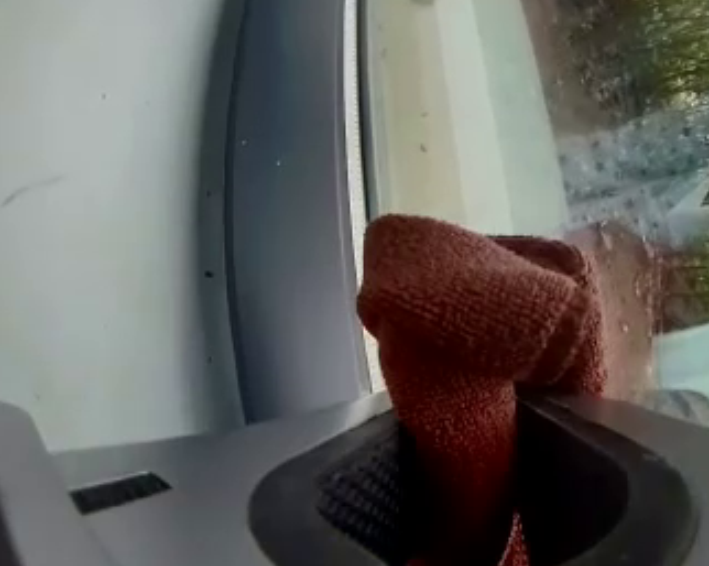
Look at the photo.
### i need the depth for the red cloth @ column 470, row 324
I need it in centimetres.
8.1 cm

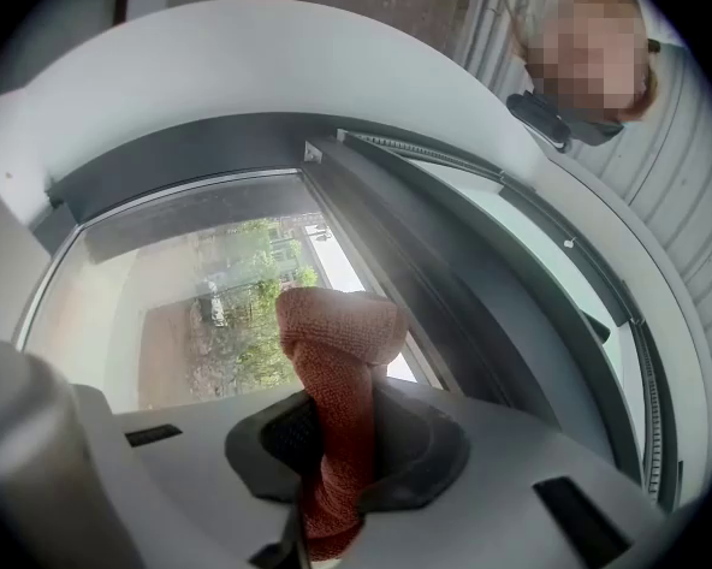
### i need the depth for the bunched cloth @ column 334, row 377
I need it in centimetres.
7.8 cm

